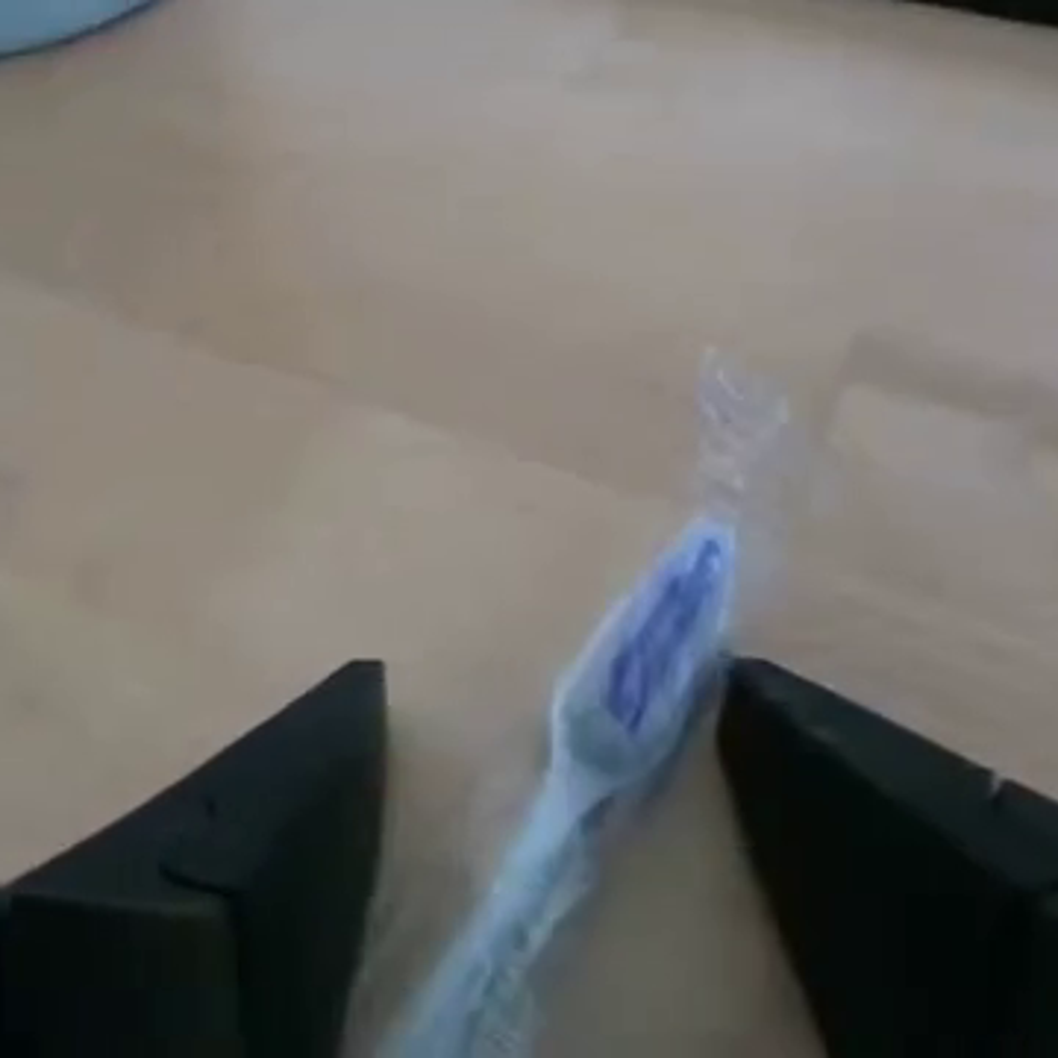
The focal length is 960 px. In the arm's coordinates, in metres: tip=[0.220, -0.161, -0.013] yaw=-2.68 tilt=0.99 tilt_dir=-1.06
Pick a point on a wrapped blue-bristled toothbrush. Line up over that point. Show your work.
Wrapped blue-bristled toothbrush: pixel (650, 662)
Going straight down, the gripper lands at: (555, 699)
Error right in the image ≈ 0.012 m
Error up in the image ≈ 0.004 m
Image right, in the arm's axes = (cos(yaw), sin(yaw)) = (cos(-2.68), sin(-2.68)) = (-0.895, -0.445)
Image up, in the arm's axes = (-sin(yaw), cos(yaw)) = (0.445, -0.895)
Move = error right * image right + error up * image up = 0.012 * (-0.895, -0.445) + 0.004 * (0.445, -0.895) = (-0.009, -0.009) m
Target = tip + move = (0.220, -0.161) + (-0.009, -0.009) = (0.211, -0.170) m
Length of the move = sqrt((-0.009)^2 + (-0.009)^2) = 0.013 m
Lined up already (within 0.02 m)? 0.013 < 0.02, so yes
